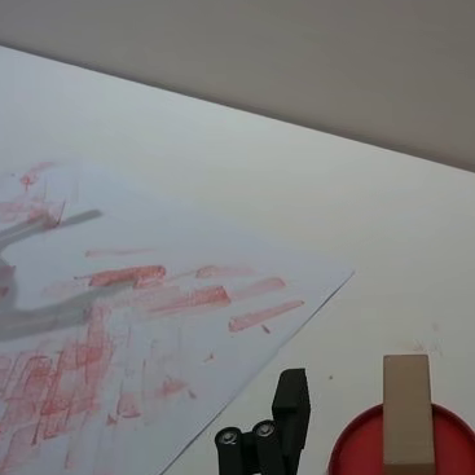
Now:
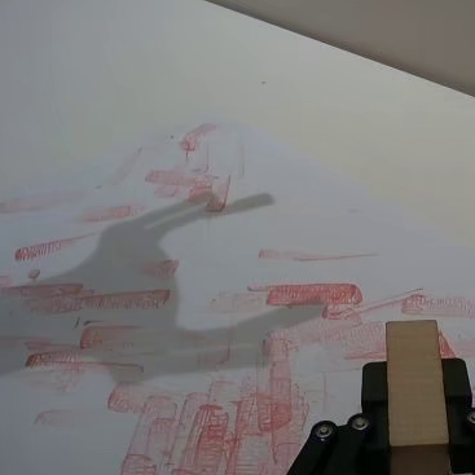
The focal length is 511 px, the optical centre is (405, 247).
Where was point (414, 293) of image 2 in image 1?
[207, 265]
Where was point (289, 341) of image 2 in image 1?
[104, 307]
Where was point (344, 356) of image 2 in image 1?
[147, 311]
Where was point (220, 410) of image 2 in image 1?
[46, 358]
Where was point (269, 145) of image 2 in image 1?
[101, 173]
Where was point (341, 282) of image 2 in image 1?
[150, 265]
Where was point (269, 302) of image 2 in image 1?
[91, 284]
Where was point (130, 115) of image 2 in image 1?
out of view
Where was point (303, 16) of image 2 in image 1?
[138, 65]
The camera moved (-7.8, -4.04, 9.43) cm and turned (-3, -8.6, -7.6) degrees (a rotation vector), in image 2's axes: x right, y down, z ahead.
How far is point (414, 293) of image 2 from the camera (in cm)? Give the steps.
Same point in image 1: (207, 265)
Lens distortion: small
Corrected for the turn = (207, 265) rotated by (3, 8.6, 7.6) degrees = (292, 218)
Disparity in x = 292 - 414 = -122 px
Pixels from centre = 292 - 405 = -113 px
Depth = (focal length * move right - pixels from centre * move ahead) / disparity = (511 * (-7.8) - (-113) * 9.43) / (-122) = (-3985.8 - (-1065.59)) / (-122) = -2920.21 / (-122) = 23.9 cm
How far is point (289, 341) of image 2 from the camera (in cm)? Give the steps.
Same point in image 1: (104, 307)
Lens distortion: small
Corrected for the turn = (104, 307) rotated by (3, 8.6, 7.6) degrees = (197, 244)
Disparity in y = 244 - 341 = -97 px
Pixels from centre = 244 - 247 = -3 px
Depth = (focal length * move down - pixels from centre * move ahead) / disparity = (511 * (-4.04) - (-3) * 9.43) / (-97) = (-2064.44 - (-28.29)) / (-97) = -2036.15 / (-97) = 21.0 cm
